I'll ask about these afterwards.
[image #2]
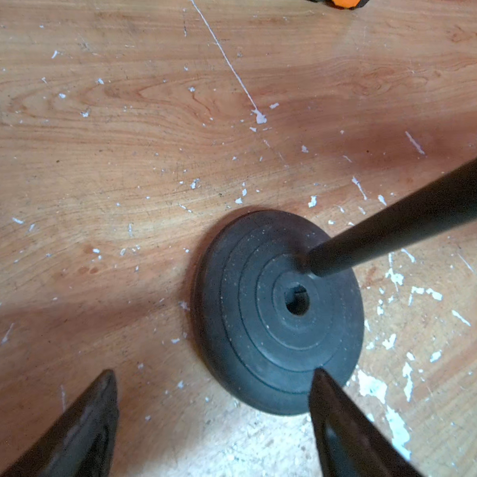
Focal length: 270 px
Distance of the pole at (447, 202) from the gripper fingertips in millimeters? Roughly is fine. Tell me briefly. Distance from the claw tips to the pole at (447, 202) is estimated at 93 millimetres.
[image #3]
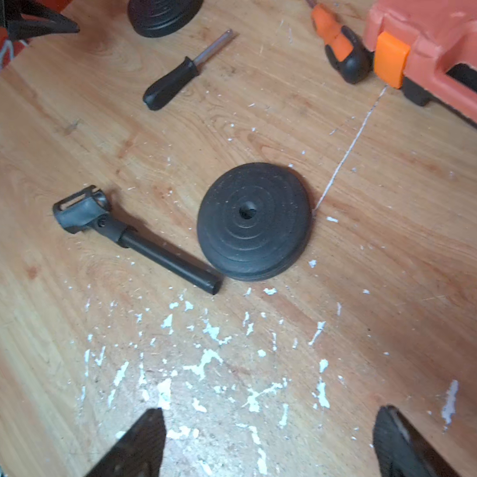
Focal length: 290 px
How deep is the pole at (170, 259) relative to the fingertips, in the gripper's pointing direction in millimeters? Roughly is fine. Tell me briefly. The along-axis distance from the fingertips to the pole at (170, 259) works out to 186 millimetres.
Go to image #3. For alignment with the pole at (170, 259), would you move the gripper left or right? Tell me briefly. Compared with the jaws, the pole at (170, 259) is off to the left.
